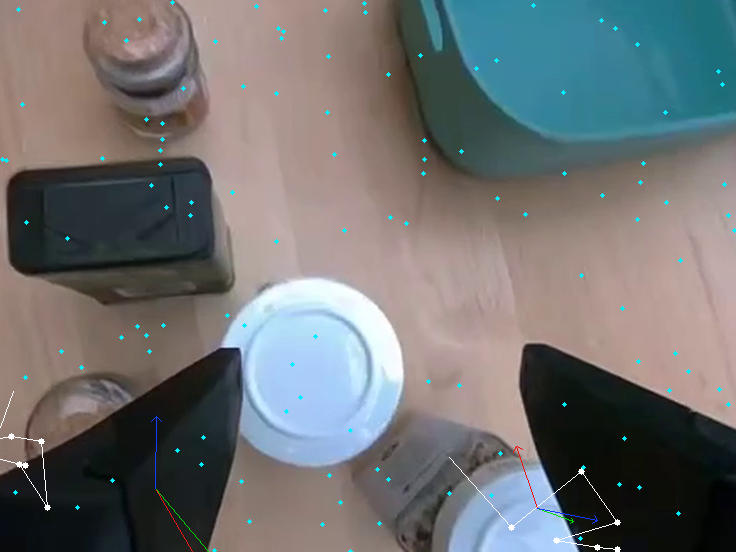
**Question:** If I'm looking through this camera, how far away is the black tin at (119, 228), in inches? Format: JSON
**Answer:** {"result_in": 5.8}

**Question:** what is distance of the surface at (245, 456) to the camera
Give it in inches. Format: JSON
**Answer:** {"result_in": 8.6}

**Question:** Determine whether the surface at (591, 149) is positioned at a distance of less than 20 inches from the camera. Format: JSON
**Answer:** {"result": true}

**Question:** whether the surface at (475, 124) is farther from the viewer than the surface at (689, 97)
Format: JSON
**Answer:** {"result": false}

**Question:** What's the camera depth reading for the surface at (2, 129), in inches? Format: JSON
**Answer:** {"result_in": 8.8}

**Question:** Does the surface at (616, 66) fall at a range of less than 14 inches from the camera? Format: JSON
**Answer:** {"result": true}

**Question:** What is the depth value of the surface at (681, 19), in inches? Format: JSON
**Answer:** {"result_in": 11.4}

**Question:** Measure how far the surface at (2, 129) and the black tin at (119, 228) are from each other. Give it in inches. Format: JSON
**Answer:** {"result_in": 5.0}

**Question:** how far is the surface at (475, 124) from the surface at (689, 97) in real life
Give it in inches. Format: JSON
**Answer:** {"result_in": 5.8}

